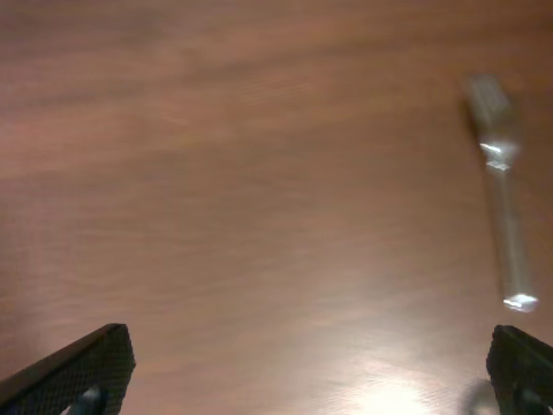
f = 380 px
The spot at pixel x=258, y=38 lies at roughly 249 millimeters from the camera.
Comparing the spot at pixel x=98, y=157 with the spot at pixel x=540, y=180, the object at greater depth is the spot at pixel x=540, y=180.
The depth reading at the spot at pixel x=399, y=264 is 268 millimeters.
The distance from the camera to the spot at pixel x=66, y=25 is 235 millimeters.
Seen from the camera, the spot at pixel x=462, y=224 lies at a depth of 273 millimeters.
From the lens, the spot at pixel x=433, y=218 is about 270 millimeters away.
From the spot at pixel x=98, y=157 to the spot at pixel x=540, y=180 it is 323 millimeters.
